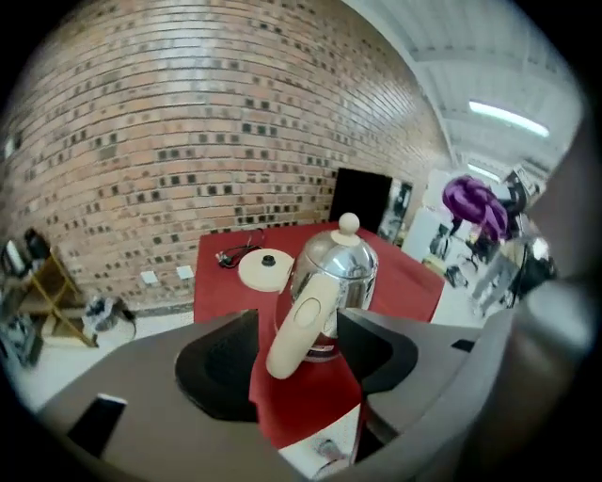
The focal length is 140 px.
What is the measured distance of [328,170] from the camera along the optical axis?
90.4 centimetres

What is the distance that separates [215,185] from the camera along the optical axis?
24.40 inches

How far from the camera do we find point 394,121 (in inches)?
38.92

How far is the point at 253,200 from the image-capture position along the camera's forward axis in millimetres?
753

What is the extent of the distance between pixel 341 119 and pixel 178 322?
1.835m

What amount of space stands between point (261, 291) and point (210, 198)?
1.881 feet

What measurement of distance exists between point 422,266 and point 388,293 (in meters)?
0.315

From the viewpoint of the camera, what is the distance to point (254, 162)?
659 mm

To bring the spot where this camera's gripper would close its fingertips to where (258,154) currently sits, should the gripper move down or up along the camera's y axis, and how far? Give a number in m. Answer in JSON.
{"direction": "up", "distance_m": 0.467}

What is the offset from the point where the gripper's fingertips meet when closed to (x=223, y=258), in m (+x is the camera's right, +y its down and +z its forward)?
(-0.204, 0.006, 0.243)

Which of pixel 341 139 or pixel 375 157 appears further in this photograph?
pixel 375 157

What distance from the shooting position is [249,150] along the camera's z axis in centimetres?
61.7

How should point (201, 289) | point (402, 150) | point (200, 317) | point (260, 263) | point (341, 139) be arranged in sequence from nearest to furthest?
point (200, 317) < point (201, 289) < point (260, 263) < point (341, 139) < point (402, 150)

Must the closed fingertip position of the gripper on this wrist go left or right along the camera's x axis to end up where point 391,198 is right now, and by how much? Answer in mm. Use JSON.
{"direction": "right", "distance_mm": 514}

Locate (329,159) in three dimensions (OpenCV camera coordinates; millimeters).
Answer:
(222, -514, 865)

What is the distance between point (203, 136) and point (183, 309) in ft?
3.714

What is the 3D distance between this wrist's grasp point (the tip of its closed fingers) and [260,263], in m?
0.281

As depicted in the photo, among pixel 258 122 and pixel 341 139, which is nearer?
pixel 258 122

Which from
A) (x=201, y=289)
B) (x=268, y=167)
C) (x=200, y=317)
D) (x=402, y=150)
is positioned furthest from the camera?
(x=402, y=150)

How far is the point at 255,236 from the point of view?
531 millimetres

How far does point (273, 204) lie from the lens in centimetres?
82.7

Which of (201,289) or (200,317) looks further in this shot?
(201,289)

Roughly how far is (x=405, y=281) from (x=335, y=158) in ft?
2.786

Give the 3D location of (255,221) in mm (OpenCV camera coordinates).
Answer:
(-245, -87, 821)

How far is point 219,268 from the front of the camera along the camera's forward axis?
350 millimetres

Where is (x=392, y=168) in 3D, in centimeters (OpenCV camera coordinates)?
(104.6, -74.3, 127.6)

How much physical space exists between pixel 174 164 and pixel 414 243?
7.092ft
